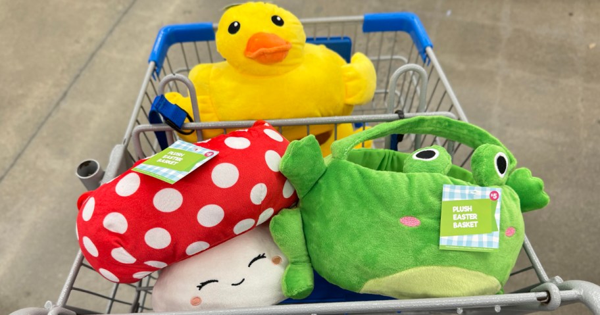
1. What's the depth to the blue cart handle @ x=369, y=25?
88.4 centimetres
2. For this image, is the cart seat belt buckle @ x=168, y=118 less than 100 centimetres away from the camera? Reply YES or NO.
YES
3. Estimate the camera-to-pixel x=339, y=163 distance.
57.8 centimetres
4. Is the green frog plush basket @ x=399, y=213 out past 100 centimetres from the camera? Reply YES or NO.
NO
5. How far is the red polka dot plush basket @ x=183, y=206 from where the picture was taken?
52.2 centimetres
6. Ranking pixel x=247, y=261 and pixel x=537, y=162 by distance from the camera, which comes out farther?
Pixel x=537, y=162
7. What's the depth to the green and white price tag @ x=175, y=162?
54.1 centimetres
